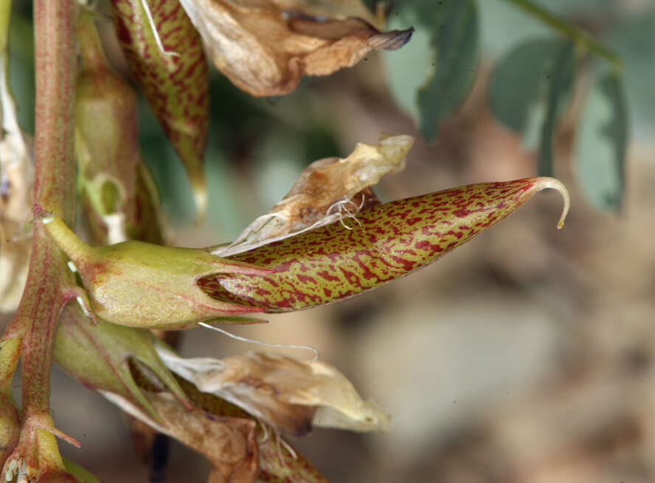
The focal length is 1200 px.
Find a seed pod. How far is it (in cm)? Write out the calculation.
Location: (372, 246)
Opposite edges: (212, 296), (560, 184)
Size in pixels = sqrt((560 - 212)**2 + (296 - 184)**2) = 366 px
Real size ~ 1.6 cm
Distance = focal length * real size / size in pixels = 1200 * 1.6 / 366 = 5.2 cm
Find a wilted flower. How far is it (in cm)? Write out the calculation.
Location: (281, 390)
Opposite edges: (161, 359), (387, 419)
Size in pixels = sqrt((387 - 161)**2 + (419 - 359)**2) = 234 px
Real size ~ 1.1 cm
Distance = focal length * real size / size in pixels = 1200 * 1.1 / 234 = 5.6 cm
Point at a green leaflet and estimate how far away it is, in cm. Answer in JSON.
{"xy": [602, 142], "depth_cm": 8.1}
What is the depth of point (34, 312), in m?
0.051
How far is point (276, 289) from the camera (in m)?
0.051
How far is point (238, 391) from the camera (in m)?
0.057
